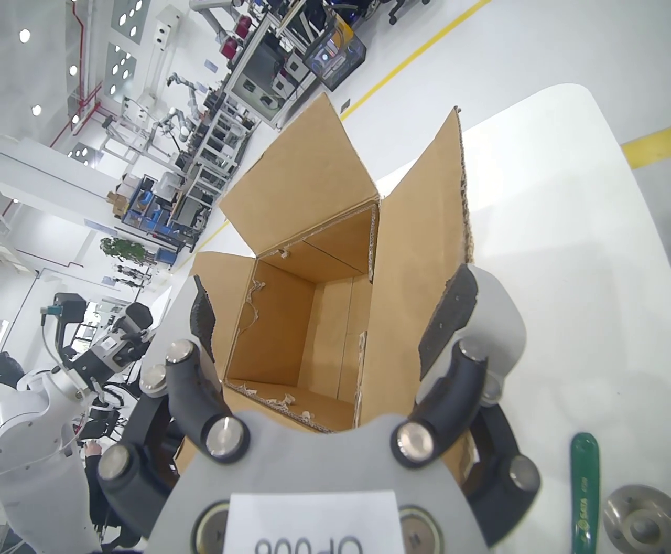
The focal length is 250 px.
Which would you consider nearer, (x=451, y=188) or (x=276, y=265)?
(x=451, y=188)

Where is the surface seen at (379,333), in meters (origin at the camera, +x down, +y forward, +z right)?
(0.056, 0.205, 0.042)

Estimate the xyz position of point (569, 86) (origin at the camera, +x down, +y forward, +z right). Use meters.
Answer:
(-0.239, 0.302, 0.326)

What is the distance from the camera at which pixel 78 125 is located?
5102mm

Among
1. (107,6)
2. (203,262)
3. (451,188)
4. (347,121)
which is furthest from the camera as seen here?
(107,6)

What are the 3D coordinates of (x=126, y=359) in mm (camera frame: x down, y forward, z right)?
(152, 388, -322)

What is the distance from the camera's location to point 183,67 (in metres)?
4.554

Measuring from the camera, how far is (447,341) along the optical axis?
8.4cm

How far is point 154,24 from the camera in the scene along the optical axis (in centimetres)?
433.0

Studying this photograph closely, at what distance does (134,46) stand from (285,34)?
175.56 inches

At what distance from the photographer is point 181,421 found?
0.063 metres

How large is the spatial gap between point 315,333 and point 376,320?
1.067ft

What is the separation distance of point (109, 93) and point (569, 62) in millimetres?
7690

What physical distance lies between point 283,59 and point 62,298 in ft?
11.278

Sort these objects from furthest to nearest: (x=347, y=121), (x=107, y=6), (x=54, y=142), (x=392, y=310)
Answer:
1. (x=54, y=142)
2. (x=107, y=6)
3. (x=347, y=121)
4. (x=392, y=310)

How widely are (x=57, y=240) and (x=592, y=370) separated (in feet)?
25.096

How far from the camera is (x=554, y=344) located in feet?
0.772

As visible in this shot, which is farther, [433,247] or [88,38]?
[88,38]

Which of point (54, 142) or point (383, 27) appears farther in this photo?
point (54, 142)

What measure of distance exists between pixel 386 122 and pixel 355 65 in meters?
1.166

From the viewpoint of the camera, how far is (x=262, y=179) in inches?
14.17

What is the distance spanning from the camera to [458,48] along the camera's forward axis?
1406 mm

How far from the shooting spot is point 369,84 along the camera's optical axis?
6.711 feet
